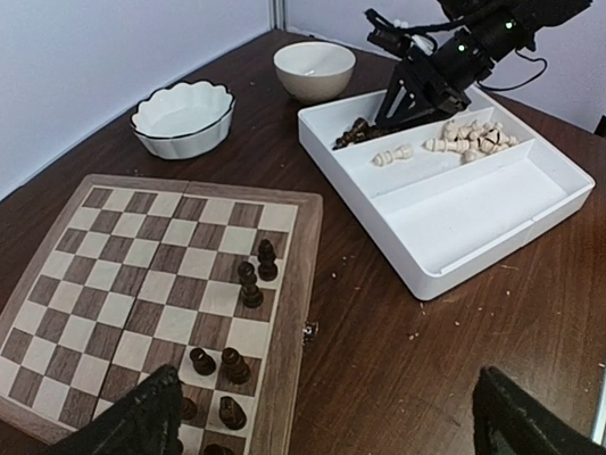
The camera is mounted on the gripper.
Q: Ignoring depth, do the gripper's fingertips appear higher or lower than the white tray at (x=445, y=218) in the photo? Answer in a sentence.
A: In the photo, the gripper's fingertips appear lower than the white tray at (x=445, y=218).
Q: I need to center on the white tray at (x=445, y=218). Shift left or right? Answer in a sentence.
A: Measured against the claw, the white tray lies right.
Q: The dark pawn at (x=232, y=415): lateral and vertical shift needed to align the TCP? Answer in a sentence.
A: Depth aside, aligning with the dark pawn at (x=232, y=415) needs a move of 6.0 cm left and 12.5 cm down.
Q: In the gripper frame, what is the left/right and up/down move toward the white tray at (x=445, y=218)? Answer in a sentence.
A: The in-plane displacement from the gripper axis to the white tray at (x=445, y=218) amounts to 12.2 cm right and 9.8 cm down.
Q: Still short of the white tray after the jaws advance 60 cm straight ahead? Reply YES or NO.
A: NO
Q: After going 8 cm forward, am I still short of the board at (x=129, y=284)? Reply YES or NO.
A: YES
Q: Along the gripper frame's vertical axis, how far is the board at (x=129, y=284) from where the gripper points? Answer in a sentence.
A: For the arm to point straight at the board at (x=129, y=284), its up/down shift in gripper coordinates is 10.9 cm down.
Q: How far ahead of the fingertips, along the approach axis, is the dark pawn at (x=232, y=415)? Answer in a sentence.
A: Moving straight along its axis, the tool tip reaches the level of the dark pawn at (x=232, y=415) after 6.8 cm.
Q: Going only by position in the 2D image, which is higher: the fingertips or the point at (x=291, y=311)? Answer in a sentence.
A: The point at (x=291, y=311) is higher in the 2D image.
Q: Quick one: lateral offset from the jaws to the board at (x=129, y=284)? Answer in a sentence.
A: The left/right displacement of the board at (x=129, y=284) relative to the tool tip is 17.4 cm left.
